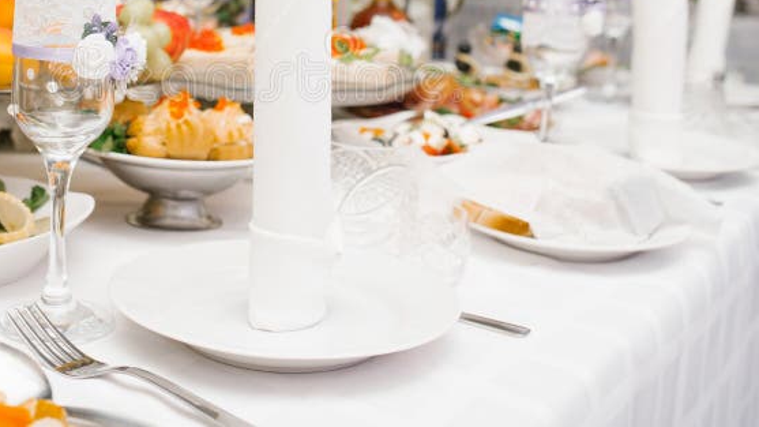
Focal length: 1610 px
Operator: Identify the one closer to the camera: the tall white napkin located at (x=293, y=37) or the point at (x=188, y=218).
Robot: the tall white napkin located at (x=293, y=37)
Operator: What depth would a depth sensor at the camera report for the white dinner plate located at (x=228, y=336) in metres?
Robot: approx. 0.772 m
Operator: So how much further back is the point at (x=558, y=206) than the point at (x=293, y=41), then in metres?
Robot: approx. 0.203 m
Operator: Say the depth of the crystal glass located at (x=59, y=83). (in metres)
Robot: approx. 0.791 m
